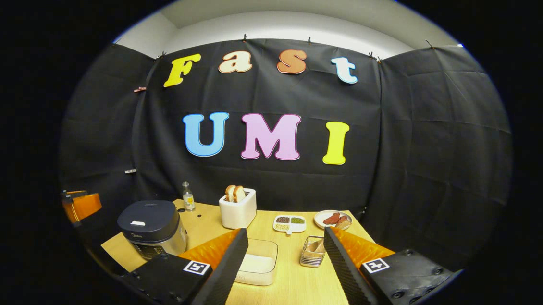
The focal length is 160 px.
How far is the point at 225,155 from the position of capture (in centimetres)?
93.2

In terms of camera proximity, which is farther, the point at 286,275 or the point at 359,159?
the point at 359,159

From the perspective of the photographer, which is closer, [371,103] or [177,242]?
[177,242]

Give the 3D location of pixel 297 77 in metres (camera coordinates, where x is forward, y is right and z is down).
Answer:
(0.933, 0.163, -0.589)

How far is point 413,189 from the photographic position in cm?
61.8

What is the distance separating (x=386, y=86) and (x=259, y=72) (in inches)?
39.78

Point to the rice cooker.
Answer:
(152, 226)

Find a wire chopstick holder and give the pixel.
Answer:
(313, 251)

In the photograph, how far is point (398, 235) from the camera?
603 millimetres

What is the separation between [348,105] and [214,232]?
1179 millimetres

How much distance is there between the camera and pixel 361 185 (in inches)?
37.61

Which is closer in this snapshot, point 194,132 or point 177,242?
point 177,242

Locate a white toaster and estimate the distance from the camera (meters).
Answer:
(238, 208), 0.597 meters

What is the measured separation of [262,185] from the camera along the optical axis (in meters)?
0.938

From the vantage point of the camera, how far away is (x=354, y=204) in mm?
958

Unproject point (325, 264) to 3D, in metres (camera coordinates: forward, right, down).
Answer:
(0.362, 0.171, 0.425)

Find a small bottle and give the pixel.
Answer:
(186, 196)

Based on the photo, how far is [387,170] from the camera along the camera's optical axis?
33.38 inches

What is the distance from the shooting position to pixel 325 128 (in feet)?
3.094

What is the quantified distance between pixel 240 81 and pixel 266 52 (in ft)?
1.091

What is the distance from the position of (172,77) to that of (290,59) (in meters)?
0.869
